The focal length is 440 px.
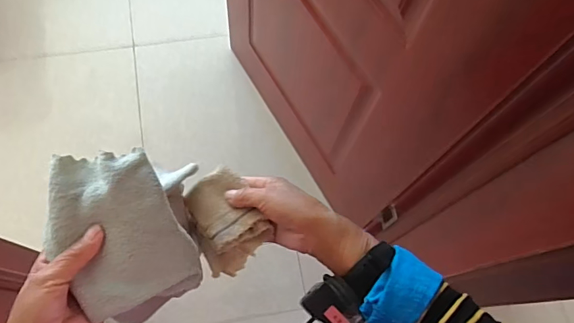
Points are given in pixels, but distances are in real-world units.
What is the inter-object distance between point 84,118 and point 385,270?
1368 millimetres

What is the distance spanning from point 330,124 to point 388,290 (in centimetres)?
75.2

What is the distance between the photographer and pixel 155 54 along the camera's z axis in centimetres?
157.4

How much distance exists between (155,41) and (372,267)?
1.419 meters

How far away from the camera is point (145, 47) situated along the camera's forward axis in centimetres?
158.5

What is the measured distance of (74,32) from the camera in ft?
5.329

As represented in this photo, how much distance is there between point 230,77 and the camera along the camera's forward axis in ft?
5.113

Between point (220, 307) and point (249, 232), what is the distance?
38.85 inches

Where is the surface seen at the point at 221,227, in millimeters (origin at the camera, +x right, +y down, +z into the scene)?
(-70, 71, 473)

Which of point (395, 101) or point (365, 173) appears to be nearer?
point (395, 101)

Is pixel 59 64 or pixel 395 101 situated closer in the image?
pixel 395 101

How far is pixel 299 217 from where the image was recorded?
435mm

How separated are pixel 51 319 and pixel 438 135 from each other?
600mm

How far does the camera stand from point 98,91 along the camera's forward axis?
4.985 ft

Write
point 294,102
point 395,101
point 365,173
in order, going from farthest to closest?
point 294,102 → point 365,173 → point 395,101

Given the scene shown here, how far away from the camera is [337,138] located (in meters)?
1.117

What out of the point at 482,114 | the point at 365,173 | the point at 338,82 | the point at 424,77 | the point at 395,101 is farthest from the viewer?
the point at 365,173

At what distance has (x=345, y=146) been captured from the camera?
1.102m

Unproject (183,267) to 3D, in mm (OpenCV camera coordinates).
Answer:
(-93, 96, 397)

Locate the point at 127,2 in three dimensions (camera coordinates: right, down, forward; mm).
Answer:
(-606, -601, 1669)

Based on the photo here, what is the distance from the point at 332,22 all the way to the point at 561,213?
0.500 meters

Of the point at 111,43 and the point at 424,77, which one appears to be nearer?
the point at 424,77

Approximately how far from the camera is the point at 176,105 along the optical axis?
5.010 ft
